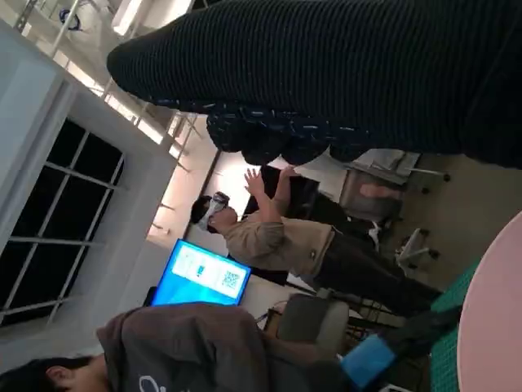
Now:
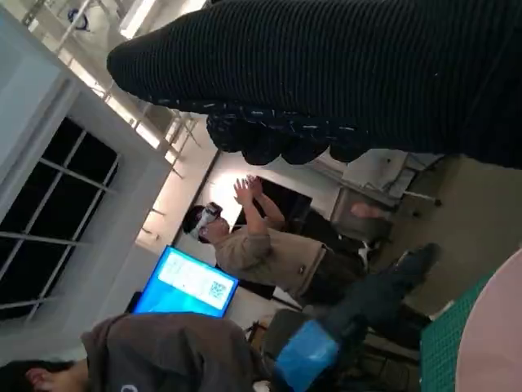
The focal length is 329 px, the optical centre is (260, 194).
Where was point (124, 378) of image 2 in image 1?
[141, 369]
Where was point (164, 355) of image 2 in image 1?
[177, 345]
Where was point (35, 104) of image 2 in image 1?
[35, 109]
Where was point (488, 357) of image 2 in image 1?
[491, 325]
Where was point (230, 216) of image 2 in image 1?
[238, 205]
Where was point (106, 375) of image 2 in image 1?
[123, 367]
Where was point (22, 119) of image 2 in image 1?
[24, 124]
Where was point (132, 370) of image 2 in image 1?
[148, 361]
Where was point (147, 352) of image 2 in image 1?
[160, 343]
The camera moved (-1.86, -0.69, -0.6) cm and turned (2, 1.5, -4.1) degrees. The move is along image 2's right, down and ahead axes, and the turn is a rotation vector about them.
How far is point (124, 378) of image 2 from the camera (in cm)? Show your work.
Same point in image 1: (141, 369)
Lens distortion: small
Without the rotation = (141, 369) rotated by (-2, -1.5, 4.1) degrees = (116, 376)
Shift in x = 116 - 124 = -8 px, too small to triangulate
Estimated depth ≈ 80.4 cm
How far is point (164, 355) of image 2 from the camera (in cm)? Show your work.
Same point in image 1: (177, 345)
Lens distortion: small
Without the rotation = (177, 345) rotated by (-2, -1.5, 4.1) degrees = (155, 353)
Shift in x = 155 - 164 = -9 px, too small to triangulate
Estimated depth ≈ 75.6 cm
